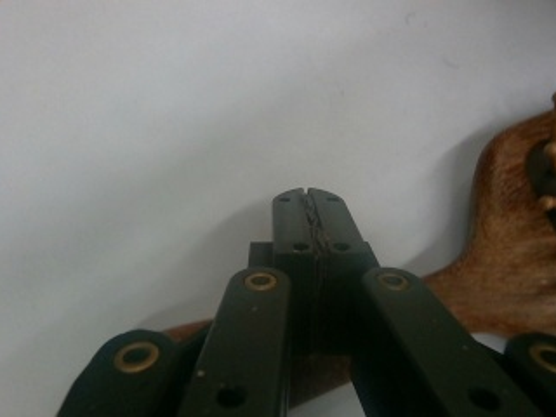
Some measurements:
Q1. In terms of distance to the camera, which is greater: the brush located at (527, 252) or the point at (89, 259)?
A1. the point at (89, 259)

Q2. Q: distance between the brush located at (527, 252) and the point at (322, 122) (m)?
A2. 0.070 m

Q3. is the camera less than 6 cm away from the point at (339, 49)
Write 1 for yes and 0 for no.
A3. 0

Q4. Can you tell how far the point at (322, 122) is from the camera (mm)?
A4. 127 mm

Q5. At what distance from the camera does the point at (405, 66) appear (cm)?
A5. 13.1 cm

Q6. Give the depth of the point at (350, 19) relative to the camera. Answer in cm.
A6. 13.8 cm

